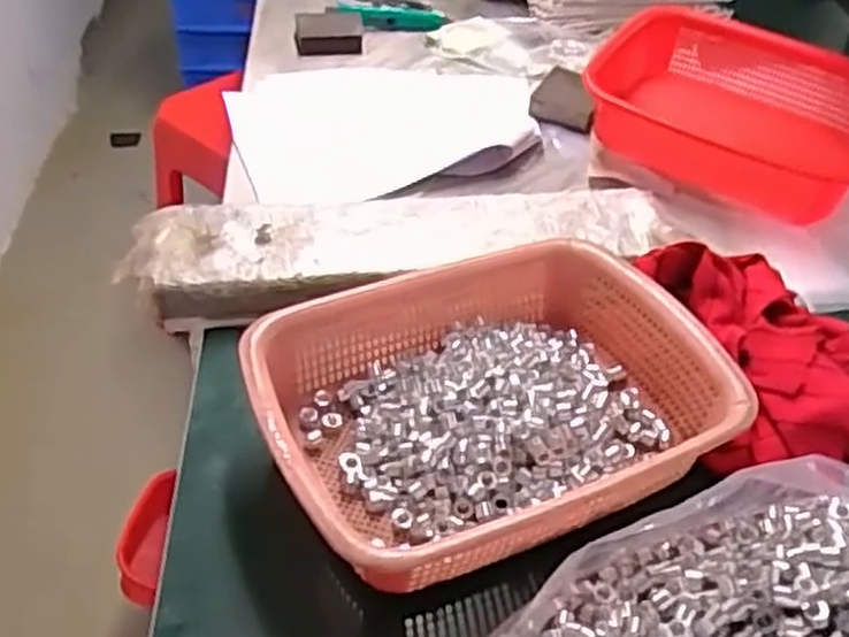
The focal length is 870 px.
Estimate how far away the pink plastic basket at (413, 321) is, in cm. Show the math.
Edges: (282, 477), (691, 313)
Actual size ~ 29.4 cm
Apparent size = sqrt((691 - 282)**2 + (477 - 313)**2) = 441 px
Distance from the camera = focal length * actual size / apparent size = 870 * 29.4 / 441 = 58.0 cm
